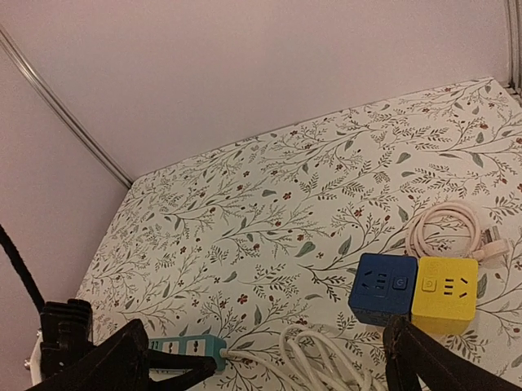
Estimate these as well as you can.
Figure out the distance from the fingertips to the blue socket block @ x=383, y=288. Give it in millimetres. A rough figure will do. Format: JSON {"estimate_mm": 178}
